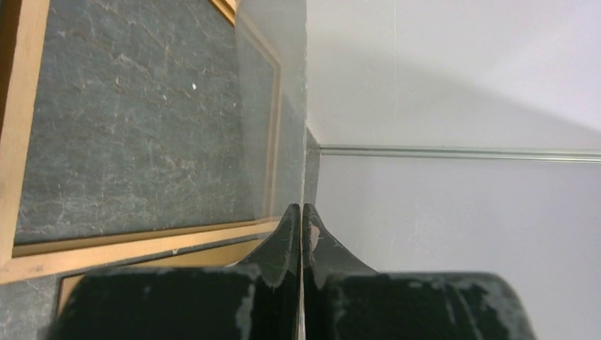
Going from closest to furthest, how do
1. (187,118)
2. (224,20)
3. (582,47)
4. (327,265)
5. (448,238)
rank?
1. (327,265)
2. (187,118)
3. (224,20)
4. (582,47)
5. (448,238)

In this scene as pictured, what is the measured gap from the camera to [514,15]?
44.7 cm

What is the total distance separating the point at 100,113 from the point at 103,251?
0.388ft

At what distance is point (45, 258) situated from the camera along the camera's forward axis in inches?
8.22

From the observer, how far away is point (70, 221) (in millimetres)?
244

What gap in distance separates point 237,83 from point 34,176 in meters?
0.309

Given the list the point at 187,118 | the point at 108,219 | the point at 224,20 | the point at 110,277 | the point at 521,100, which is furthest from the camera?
the point at 521,100

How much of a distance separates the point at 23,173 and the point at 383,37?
508mm

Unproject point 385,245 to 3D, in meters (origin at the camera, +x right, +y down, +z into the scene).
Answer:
(0.239, 0.221, 0.908)

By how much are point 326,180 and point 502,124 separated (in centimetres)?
51.6

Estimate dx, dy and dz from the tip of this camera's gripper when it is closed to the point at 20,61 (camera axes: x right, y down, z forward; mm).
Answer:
(-178, -88, 43)

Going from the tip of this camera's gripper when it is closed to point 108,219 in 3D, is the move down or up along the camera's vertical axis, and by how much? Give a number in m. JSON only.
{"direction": "down", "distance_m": 0.026}

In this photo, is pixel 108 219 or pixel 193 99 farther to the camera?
pixel 193 99

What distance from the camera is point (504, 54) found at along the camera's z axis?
0.527 m

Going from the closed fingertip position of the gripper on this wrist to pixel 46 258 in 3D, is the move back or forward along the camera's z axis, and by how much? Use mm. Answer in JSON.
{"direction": "forward", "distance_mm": 60}

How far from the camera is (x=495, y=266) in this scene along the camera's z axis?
2.680 ft

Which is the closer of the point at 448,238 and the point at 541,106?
the point at 541,106

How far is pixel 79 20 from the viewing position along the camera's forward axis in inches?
9.61

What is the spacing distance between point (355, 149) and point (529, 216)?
20.55 inches

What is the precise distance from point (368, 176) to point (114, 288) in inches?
38.37

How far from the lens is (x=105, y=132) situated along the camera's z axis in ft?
0.885

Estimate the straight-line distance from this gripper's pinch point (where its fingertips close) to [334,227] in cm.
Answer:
83.2

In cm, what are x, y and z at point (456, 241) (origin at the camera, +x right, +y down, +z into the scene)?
(42.8, 20.0, 86.0)

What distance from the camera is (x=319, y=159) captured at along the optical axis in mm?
1001

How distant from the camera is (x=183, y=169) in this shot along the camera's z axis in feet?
1.213

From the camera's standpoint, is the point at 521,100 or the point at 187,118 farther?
the point at 521,100

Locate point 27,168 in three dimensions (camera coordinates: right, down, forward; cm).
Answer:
(-19.6, -0.2, 21.4)
